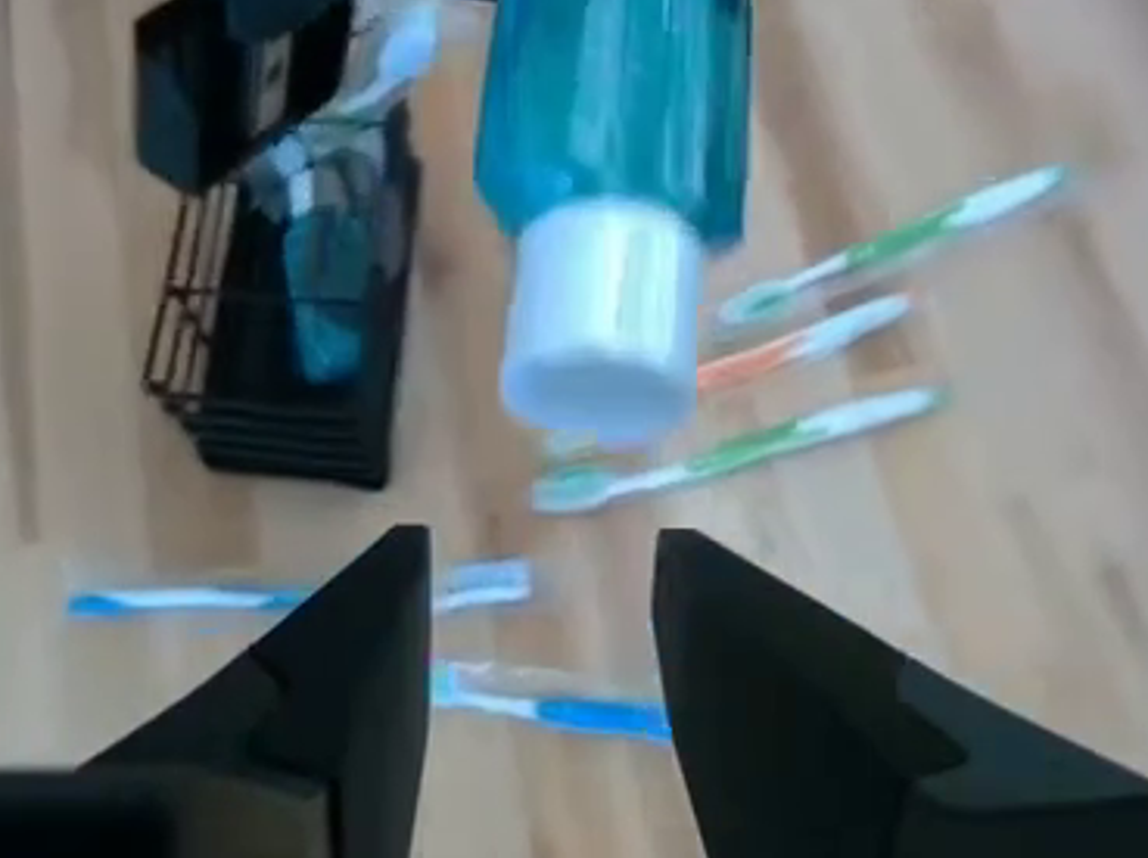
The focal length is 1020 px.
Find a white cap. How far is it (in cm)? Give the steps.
Location: (595, 380)
Opposite edges: (594, 438), (611, 197)
Apparent size = sqrt((611 - 594)^2 + (438 - 197)^2) = 242 px
Physical size: about 2.8 cm
Distance from the camera = focal length * physical size / apparent size = 1020 * 2.8 / 242 = 11.8 cm
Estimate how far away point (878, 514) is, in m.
0.420
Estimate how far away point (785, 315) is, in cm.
44.7
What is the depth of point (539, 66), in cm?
12.4
